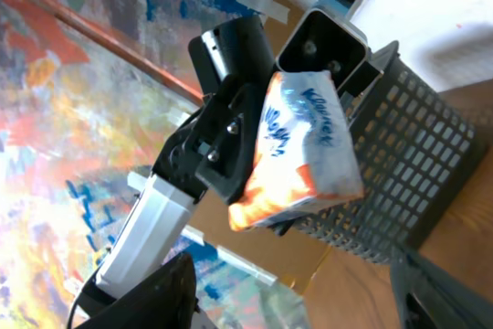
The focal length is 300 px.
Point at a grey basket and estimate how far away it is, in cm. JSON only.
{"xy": [418, 149], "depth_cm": 56.2}
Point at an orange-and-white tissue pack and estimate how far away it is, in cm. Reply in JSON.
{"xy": [304, 179], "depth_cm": 9.9}
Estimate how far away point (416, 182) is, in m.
0.574
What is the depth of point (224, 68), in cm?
24.8
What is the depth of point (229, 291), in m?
1.038
